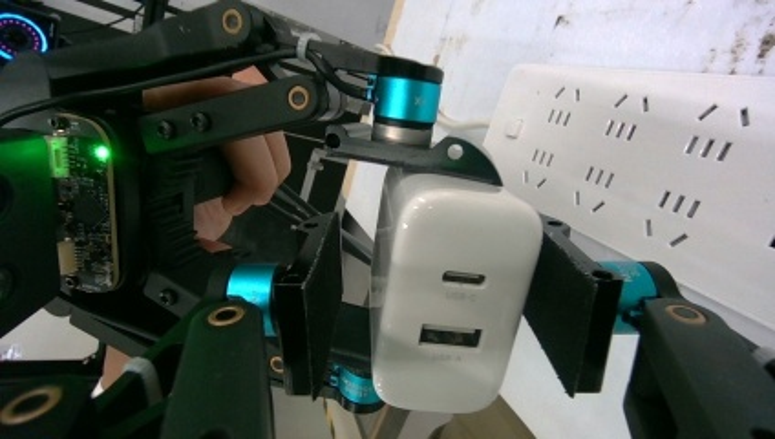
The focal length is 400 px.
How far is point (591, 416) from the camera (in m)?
0.22
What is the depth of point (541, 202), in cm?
23.8
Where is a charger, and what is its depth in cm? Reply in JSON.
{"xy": [452, 293], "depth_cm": 6.2}
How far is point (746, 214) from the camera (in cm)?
15.0
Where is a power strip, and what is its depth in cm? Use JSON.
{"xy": [638, 138], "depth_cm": 19.1}
